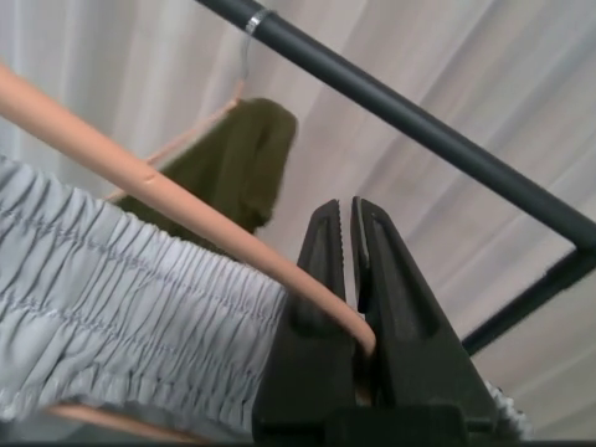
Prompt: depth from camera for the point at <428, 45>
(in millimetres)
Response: It's about 818 mm away.

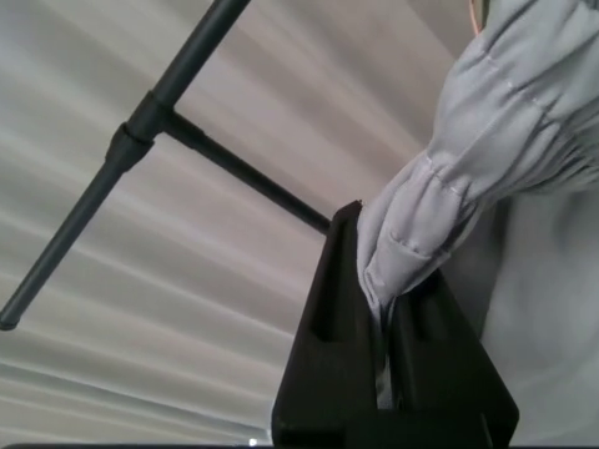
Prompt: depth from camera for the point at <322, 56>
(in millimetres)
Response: It's about 1019 mm away.

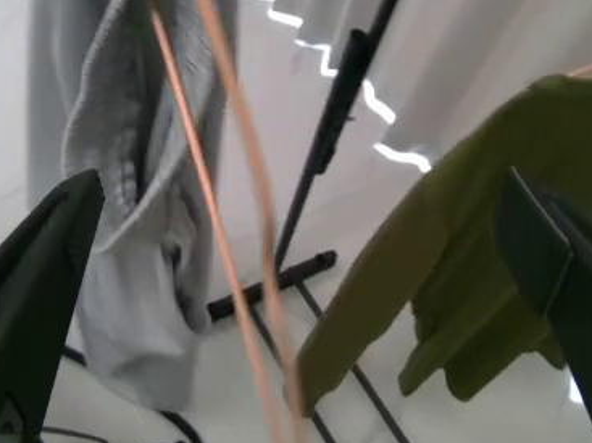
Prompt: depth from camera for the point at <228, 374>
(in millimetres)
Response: It's about 1170 mm away.

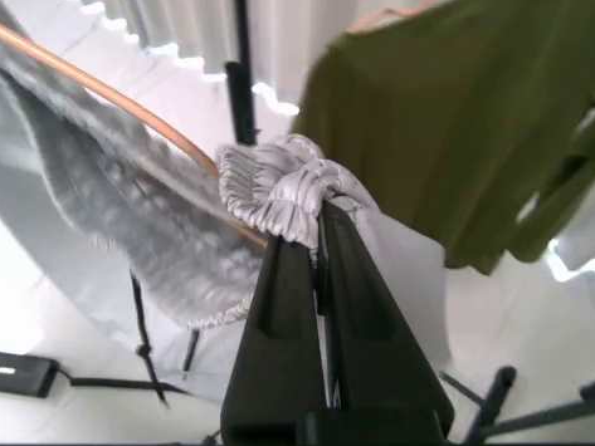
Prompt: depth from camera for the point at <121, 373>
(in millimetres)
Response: It's about 1093 mm away.

